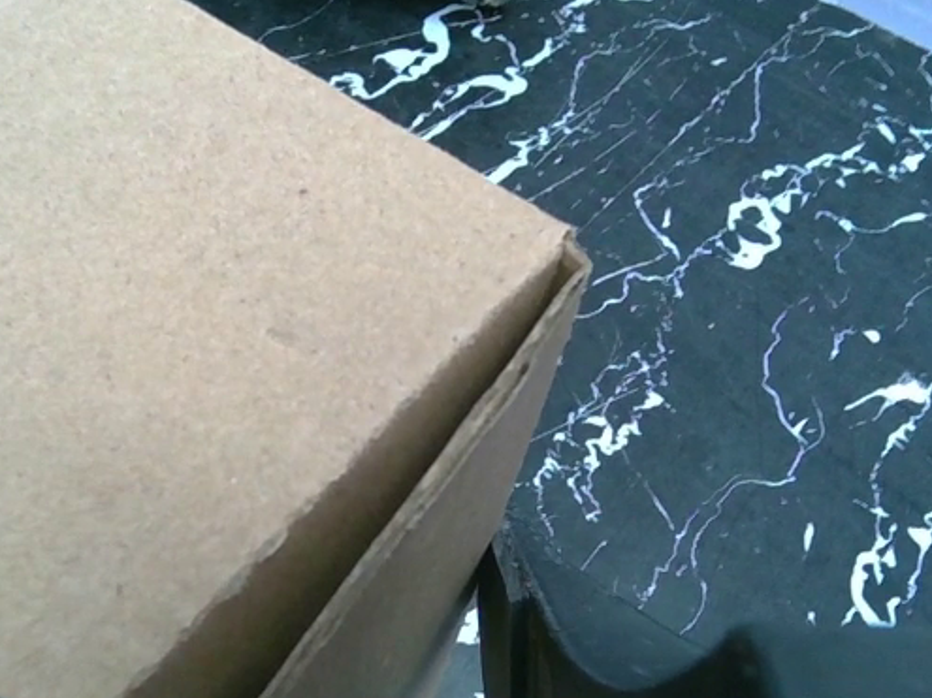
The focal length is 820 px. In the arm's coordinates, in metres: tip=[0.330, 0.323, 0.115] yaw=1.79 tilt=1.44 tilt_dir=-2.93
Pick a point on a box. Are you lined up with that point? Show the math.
Box: at (95, 330)
Going straight down, the gripper lands at: (384, 515)
Offset right in the image ~ -0.029 m
Offset up in the image ~ -0.017 m, ignoring height (the point only appears above the landing spot because of the viewpoint)
Image right, in the arm's axes = (cos(yaw), sin(yaw)) = (cos(1.79), sin(1.79)) = (-0.217, 0.976)
Image up, in the arm's axes = (-sin(yaw), cos(yaw)) = (-0.976, -0.217)
Move = offset right * image right + offset up * image up = -0.029 * (-0.217, 0.976) + (-0.017) * (-0.976, -0.217) = (0.023, -0.025) m
Goal = tip + move = (0.330, 0.323) + (0.023, -0.025) = (0.353, 0.298) m
Distance to move = sqrt(0.023**2 + (-0.025)**2) = 0.034 m
Lined up (within 0.02 m)? 0.034 >= 0.02, so no
